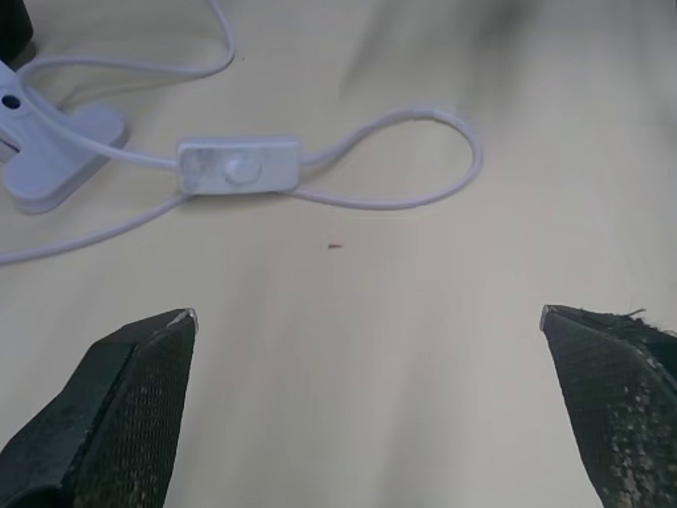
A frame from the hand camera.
Which is nearer to the camera, would you say: the spot at pixel 364,329 or the spot at pixel 367,491? spot at pixel 367,491
Which is nearer to the camera, would you say: the spot at pixel 69,139 or the spot at pixel 429,503? spot at pixel 429,503
Which is nearer to the camera, would you say: the spot at pixel 453,187 or the spot at pixel 602,425? spot at pixel 602,425
Need depth of the spot at pixel 461,374 from the camera. Use m. Leave out the unit. 0.209
How far from the spot at pixel 69,139 is the spot at pixel 461,374 (m)? Leave out the unit. 0.219
